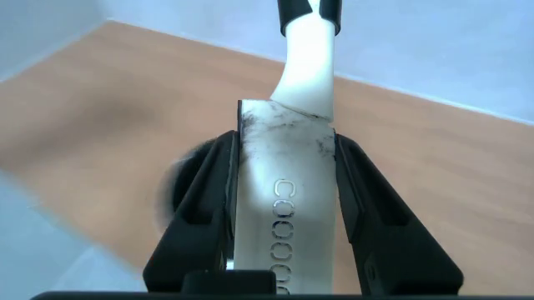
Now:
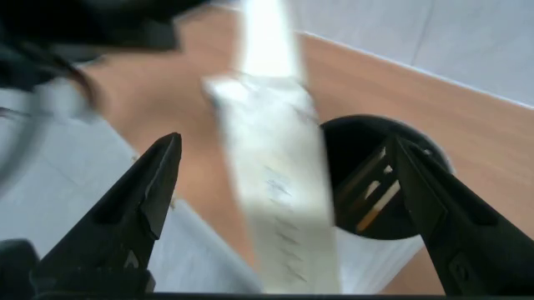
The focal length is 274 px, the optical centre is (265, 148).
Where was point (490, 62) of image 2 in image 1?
[370, 58]
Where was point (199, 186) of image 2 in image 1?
[110, 222]
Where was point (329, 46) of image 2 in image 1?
[236, 54]
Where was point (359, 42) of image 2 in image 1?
[262, 49]
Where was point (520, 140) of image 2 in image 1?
[402, 125]
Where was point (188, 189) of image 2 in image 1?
[98, 228]
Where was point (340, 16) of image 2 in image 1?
[240, 25]
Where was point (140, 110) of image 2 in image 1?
[40, 148]
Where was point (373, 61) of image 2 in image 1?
[278, 65]
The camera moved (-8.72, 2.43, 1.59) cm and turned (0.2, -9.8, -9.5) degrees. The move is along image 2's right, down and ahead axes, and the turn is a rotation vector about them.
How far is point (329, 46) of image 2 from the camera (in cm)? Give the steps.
In image 1: (236, 54)
Lens distortion: small
Corrected for the turn = (236, 54) rotated by (-0.2, 9.8, 9.5) degrees = (299, 55)
Shift in x = 299 - 329 = -30 px
Pixels from centre = 299 - 265 = 34 px
Depth = (focal length · move right - pixels from centre · move ahead) / shift = (274 · (-8.72) - 34 · 1.59) / (-30) = (-2389.28 - 54.06) / (-30) = -2443.34 / (-30) = 81.4 cm
